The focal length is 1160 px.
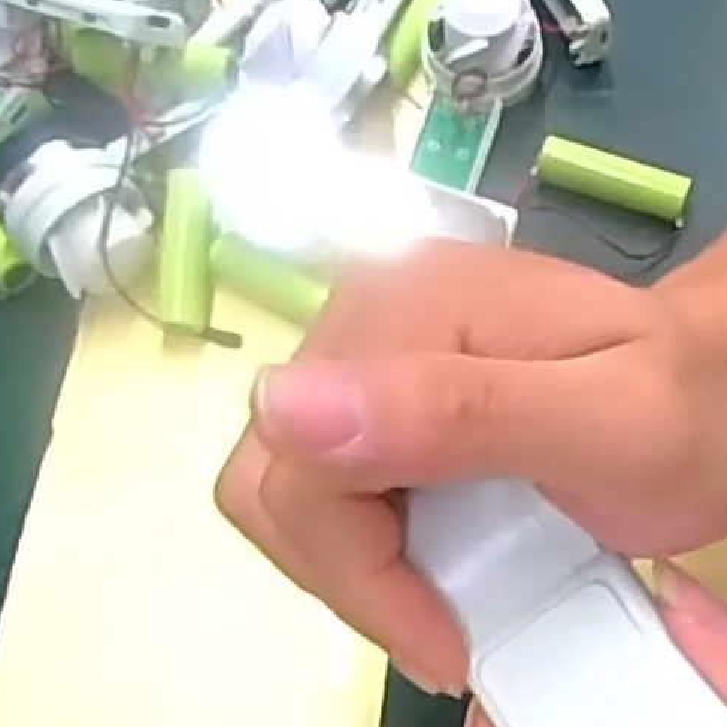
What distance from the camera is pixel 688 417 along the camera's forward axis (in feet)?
0.637

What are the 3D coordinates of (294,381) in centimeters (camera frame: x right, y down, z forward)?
(-1.0, 0.3, 18.4)

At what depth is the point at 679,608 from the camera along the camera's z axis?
8.09 inches

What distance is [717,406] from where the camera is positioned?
0.667 ft

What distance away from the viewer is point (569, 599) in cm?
21.6

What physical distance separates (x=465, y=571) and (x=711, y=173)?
0.211 m

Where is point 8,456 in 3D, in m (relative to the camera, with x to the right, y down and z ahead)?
(-0.104, 0.029, 0.363)

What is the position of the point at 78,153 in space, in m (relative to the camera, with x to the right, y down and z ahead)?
(-0.083, -0.061, 0.368)

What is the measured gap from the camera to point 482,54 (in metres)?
0.380

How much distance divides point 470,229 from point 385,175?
3.0 centimetres

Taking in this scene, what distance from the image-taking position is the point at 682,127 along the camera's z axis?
395 millimetres

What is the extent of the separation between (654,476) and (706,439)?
1.3 centimetres

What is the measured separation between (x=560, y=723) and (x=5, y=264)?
24.2 cm

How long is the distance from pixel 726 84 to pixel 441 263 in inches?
9.51

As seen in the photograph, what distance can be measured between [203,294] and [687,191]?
15.8 cm

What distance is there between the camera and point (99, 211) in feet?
1.189

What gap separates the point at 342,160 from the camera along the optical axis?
1.178 feet

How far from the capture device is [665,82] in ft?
1.340
